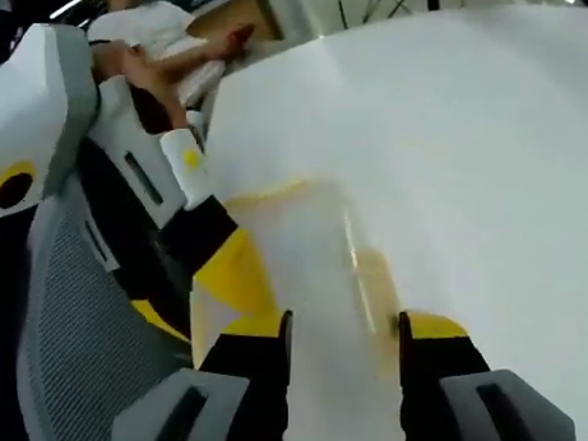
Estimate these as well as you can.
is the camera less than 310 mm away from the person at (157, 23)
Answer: no
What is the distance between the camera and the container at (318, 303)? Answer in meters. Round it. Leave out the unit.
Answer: 0.20
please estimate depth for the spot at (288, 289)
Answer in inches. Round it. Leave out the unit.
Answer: 9
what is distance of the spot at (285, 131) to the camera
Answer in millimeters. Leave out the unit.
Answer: 306
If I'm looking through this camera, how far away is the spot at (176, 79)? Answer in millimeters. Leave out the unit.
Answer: 650
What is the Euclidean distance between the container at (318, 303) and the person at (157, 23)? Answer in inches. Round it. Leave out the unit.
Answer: 38
